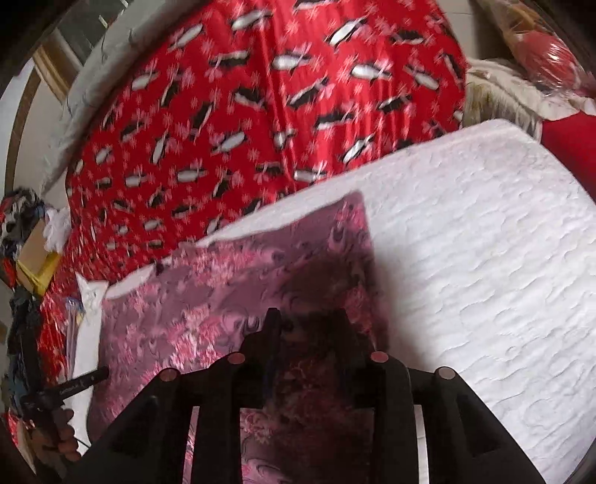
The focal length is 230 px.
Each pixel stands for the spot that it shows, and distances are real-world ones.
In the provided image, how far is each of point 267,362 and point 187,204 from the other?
34.3cm

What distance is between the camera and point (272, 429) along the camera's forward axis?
10.1cm

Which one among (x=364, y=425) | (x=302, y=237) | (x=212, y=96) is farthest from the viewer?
(x=212, y=96)

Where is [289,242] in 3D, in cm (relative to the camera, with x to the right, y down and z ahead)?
(-0.8, -0.8, 18.6)

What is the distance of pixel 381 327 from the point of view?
0.393 feet

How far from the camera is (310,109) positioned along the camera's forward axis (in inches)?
9.73

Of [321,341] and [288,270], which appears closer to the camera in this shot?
[321,341]

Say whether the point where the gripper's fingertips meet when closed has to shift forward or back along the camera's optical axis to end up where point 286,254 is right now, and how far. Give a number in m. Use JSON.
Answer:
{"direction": "forward", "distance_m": 0.051}

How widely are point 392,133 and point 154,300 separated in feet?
1.219

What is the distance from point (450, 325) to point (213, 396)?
0.130 meters

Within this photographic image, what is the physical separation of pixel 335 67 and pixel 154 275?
0.348 meters

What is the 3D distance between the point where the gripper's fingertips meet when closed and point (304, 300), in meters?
0.020

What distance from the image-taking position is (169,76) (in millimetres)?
191

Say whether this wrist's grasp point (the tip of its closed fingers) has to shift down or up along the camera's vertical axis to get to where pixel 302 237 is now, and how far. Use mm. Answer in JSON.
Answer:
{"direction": "up", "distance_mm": 49}

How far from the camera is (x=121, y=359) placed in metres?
0.203

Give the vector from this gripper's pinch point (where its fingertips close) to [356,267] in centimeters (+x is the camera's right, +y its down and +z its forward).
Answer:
(3.6, -2.7, 2.0)

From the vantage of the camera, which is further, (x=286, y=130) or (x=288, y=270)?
(x=286, y=130)

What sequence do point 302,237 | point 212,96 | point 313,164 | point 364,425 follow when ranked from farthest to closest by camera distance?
point 313,164 > point 212,96 > point 302,237 > point 364,425

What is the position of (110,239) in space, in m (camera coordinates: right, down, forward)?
(-0.422, -0.030, 0.385)

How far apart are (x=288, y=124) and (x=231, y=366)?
0.277m

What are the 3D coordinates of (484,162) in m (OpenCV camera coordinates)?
(0.180, -0.089, 0.158)

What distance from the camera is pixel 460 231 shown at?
0.456 feet

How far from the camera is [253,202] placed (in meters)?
0.356

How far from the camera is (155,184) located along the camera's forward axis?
30.9 centimetres

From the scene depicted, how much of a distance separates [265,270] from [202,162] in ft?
0.708

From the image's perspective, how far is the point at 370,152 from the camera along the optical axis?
0.295 meters

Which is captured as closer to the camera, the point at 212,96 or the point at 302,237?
the point at 302,237
